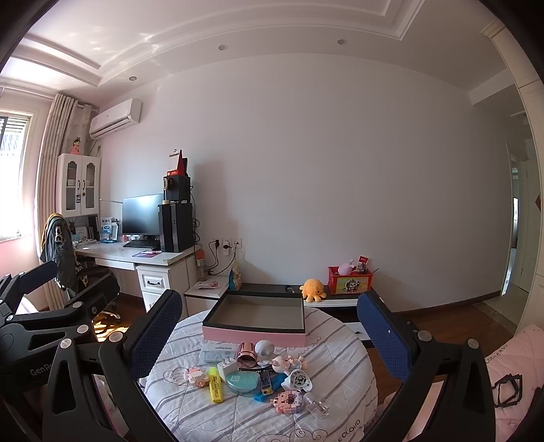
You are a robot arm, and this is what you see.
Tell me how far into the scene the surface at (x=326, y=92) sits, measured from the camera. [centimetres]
152.6cm
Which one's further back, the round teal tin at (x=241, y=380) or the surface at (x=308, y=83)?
the surface at (x=308, y=83)
